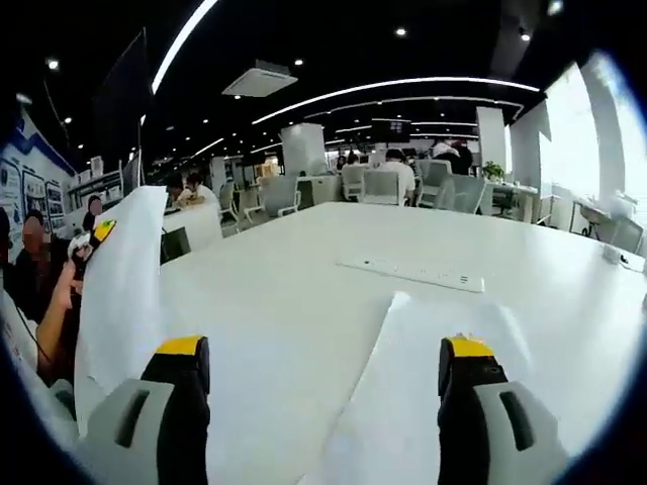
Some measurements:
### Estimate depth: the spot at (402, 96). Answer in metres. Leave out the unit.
4.079

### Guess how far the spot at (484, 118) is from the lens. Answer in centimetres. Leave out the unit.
339.7

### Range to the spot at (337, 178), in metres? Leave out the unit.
3.661

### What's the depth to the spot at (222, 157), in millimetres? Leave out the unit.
5318

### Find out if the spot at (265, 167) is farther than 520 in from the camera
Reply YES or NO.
NO.

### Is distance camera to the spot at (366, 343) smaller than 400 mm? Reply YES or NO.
YES.

